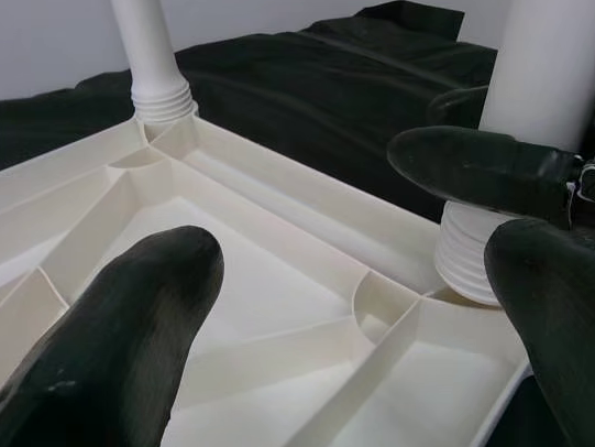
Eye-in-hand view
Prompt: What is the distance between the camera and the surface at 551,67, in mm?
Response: Approximately 133 mm.

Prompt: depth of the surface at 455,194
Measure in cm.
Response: Roughly 15.1 cm.

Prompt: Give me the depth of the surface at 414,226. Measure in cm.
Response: 24.8 cm, roughly.

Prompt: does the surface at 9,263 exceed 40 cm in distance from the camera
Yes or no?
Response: No

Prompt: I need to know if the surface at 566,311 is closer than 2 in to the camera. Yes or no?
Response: No

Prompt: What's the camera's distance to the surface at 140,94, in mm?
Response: It's roughly 340 mm from the lens.

